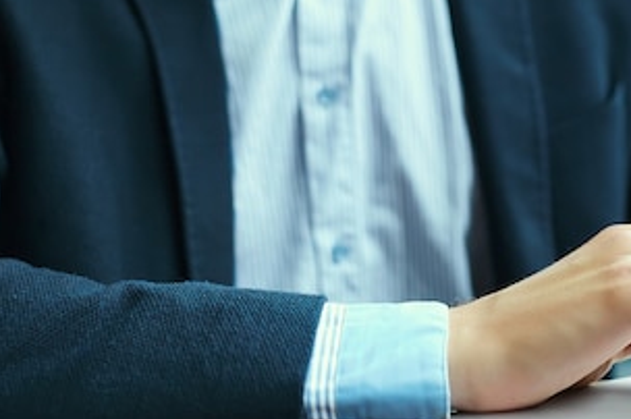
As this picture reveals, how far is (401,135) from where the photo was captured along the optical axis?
1362 millimetres

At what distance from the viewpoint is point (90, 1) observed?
1238mm

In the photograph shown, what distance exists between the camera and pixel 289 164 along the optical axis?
134cm

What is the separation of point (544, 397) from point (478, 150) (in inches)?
21.5

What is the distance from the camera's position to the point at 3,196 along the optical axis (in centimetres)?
122

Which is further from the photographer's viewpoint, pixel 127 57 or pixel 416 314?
pixel 127 57

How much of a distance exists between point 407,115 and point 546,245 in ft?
0.58

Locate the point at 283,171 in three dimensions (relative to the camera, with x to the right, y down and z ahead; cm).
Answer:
(-3, -3, 134)

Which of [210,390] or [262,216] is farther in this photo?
[262,216]

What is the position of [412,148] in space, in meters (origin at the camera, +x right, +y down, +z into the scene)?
(0.09, -0.06, 1.36)

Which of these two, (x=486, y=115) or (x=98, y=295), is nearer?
(x=98, y=295)

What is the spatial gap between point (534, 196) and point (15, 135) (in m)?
0.46

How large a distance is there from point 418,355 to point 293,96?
59 centimetres

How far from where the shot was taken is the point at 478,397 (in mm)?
812

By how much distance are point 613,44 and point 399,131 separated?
0.79ft

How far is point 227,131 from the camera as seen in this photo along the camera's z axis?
1.24 metres

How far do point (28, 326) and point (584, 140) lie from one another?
2.27 ft

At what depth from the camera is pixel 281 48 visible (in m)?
1.36

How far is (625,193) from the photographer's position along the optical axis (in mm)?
1423

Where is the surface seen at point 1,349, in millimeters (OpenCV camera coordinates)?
(-169, 75, 811)

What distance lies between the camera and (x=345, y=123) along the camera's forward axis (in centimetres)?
135
